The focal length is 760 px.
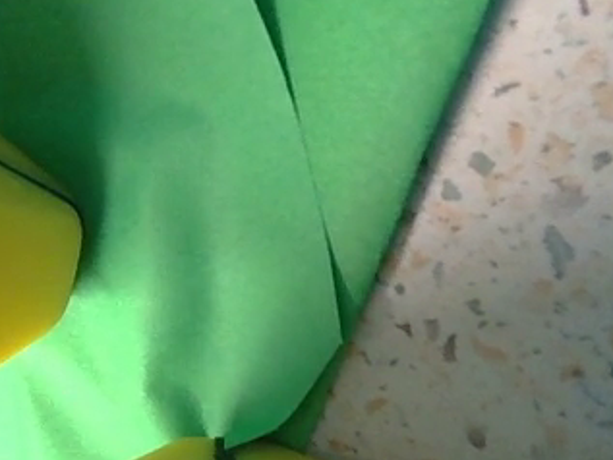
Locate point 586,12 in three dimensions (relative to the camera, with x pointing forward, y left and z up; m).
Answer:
(0.063, -0.022, 0.018)

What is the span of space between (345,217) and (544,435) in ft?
0.09

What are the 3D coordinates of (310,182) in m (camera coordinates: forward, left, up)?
(0.076, 0.000, 0.005)

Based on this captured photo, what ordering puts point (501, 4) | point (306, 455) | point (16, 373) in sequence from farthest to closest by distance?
point (16, 373) → point (306, 455) → point (501, 4)

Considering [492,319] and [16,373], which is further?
[16,373]

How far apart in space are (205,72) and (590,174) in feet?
0.12

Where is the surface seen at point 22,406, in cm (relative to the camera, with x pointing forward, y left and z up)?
(10.9, 4.2, -2.6)

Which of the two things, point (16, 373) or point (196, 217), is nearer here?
point (196, 217)

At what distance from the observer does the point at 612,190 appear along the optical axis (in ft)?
0.21

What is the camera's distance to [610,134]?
0.211 ft

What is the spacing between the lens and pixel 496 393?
75mm

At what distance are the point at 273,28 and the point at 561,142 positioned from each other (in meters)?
0.03

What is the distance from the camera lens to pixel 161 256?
3.37 inches

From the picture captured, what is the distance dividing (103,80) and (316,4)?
2.8 centimetres

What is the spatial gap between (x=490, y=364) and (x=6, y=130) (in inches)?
2.55

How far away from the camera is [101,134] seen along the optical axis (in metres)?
0.09

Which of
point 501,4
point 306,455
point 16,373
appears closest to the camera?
point 501,4

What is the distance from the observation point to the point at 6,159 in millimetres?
84

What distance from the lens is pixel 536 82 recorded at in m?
0.07

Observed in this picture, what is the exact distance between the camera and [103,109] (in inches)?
3.34

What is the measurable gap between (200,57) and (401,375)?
3.9 cm

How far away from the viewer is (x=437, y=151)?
7.2 cm

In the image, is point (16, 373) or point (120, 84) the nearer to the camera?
point (120, 84)
